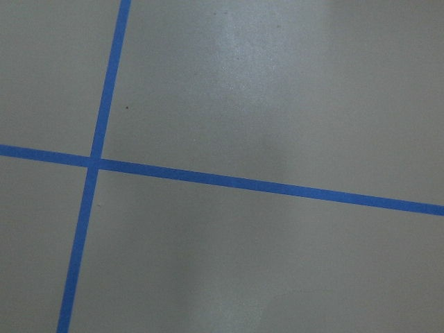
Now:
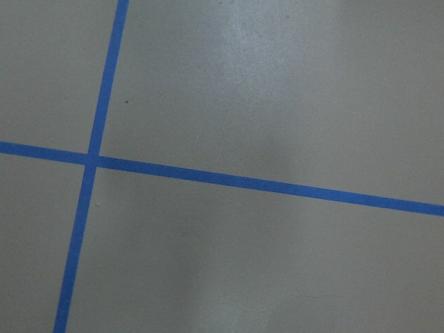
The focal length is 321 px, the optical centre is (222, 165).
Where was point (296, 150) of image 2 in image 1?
[288, 152]
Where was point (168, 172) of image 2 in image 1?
[167, 173]
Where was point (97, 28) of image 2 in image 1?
[99, 39]
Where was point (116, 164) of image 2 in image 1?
[117, 166]
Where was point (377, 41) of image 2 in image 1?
[363, 48]
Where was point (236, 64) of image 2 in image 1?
[230, 71]
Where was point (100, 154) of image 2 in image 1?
[102, 157]
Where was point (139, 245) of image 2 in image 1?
[139, 243]
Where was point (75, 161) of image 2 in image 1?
[78, 164]
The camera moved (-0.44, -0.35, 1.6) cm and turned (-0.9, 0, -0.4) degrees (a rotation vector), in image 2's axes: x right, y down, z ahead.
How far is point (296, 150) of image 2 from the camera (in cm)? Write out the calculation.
In image 1: (288, 152)
Lens distortion: small
Corrected for the turn = (288, 152) rotated by (0.9, 0, 0.4) degrees = (288, 147)
Shift in x = 288 − 296 = -8 px, too small to triangulate
Depth by eye ≈ 30.1 cm
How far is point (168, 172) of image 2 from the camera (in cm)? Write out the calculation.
In image 1: (167, 173)
Lens distortion: small
Corrected for the turn = (167, 173) rotated by (0.9, 0, 0.4) degrees = (167, 168)
Shift in y = 168 − 172 = -4 px, too small to triangulate
Depth by eye ≈ 29.0 cm
